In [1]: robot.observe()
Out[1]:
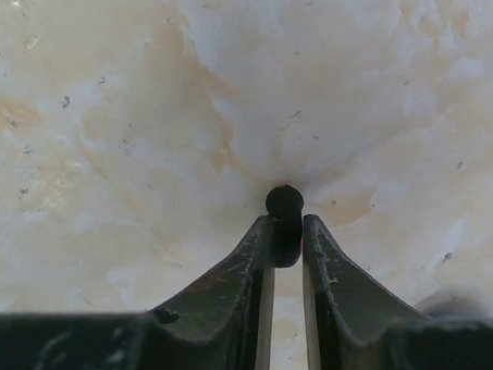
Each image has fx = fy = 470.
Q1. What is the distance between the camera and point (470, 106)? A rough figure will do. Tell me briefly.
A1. Depth: 0.16 meters.

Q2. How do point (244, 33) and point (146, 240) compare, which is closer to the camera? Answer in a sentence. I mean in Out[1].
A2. It looks like point (244, 33) is nearer.

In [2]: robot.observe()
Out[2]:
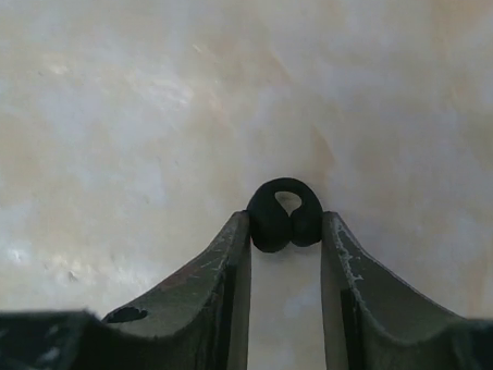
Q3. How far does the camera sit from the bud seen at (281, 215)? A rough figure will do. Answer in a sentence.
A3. It's roughly 0.15 meters from the lens.

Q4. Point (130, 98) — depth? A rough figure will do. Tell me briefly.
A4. 0.16 meters, roughly.

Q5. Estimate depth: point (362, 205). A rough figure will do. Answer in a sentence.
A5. Point (362, 205) sits about 0.16 meters away.

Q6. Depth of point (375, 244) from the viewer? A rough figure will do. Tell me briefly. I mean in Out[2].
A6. 0.16 meters, roughly.

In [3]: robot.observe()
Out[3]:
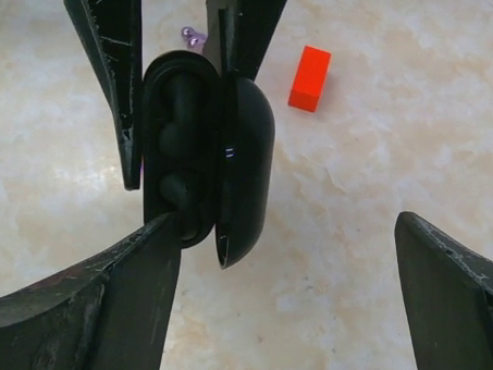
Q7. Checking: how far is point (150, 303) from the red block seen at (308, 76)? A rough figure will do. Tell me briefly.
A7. approx 0.31 meters

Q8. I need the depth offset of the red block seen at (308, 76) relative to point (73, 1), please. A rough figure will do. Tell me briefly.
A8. Roughly 0.22 meters.

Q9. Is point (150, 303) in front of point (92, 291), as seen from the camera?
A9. No

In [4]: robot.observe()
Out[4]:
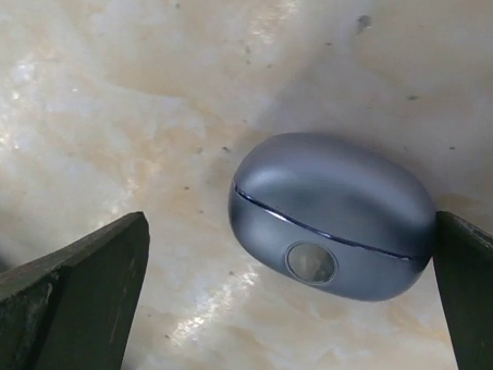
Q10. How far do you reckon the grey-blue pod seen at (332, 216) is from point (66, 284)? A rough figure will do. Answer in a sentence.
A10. I'd say 0.07 meters.

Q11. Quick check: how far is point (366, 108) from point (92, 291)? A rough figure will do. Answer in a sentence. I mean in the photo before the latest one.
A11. I'd say 0.36 meters.

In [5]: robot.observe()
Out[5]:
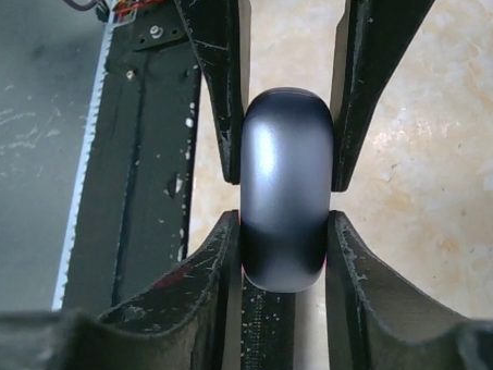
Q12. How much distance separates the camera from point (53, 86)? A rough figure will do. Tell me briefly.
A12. Roughly 0.56 meters from the viewpoint.

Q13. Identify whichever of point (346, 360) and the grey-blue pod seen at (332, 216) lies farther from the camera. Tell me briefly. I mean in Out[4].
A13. Farther: point (346, 360)

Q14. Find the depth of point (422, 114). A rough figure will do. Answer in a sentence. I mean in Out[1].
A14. The camera is 0.16 meters from point (422, 114).

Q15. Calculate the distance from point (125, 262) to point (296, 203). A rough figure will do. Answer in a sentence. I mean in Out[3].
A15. I'd say 0.28 meters.

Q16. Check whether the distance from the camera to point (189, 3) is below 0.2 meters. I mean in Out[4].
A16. Yes

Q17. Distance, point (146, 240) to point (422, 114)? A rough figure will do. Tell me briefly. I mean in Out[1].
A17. Straight line: 0.11 meters.

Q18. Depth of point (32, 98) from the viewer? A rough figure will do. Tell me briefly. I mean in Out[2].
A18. Somewhere near 0.16 meters.

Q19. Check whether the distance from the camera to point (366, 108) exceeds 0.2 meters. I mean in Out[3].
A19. Yes

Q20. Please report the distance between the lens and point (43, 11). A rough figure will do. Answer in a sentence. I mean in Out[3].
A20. It's roughly 0.43 meters from the lens.

